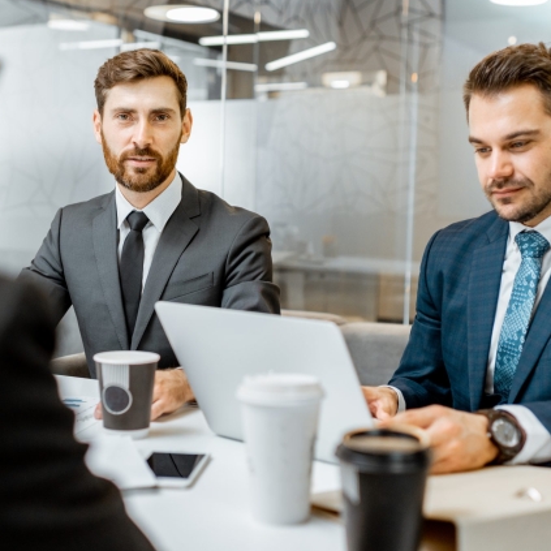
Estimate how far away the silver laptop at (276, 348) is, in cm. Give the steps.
Edge pixels: (155, 305), (371, 425)
True span ≈ 36.5 cm
Span in pixels = √((371 − 155)² + (425 − 305)²) = 247 px
Focal length ≈ 810 px
Distance = focal length × true span ÷ span in pixels = 810 × 36.5 ÷ 247 = 119.7 cm
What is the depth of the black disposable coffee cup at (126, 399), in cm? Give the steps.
Edge pixels: (134, 350), (134, 438)
True span ≈ 15.3 cm
Span in pixels = 438 − 350 = 88 px
Distance = focal length × true span ÷ span in pixels = 810 × 15.3 ÷ 88 = 140.8 cm
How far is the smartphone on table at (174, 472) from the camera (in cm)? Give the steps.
Edge pixels: (146, 459), (208, 462)
True span ≈ 9.4 cm
Span in pixels = √((208 − 146)² + (462 − 459)²) = 62 px
Distance = focal length × true span ÷ span in pixels = 810 × 9.4 ÷ 62 = 122.8 cm
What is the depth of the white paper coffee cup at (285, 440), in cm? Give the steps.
Edge pixels: (279, 373), (279, 525)
True span ≈ 18.4 cm
Span in pixels = 525 − 373 = 152 px
Distance = focal length × true span ÷ span in pixels = 810 × 18.4 ÷ 152 = 98.1 cm
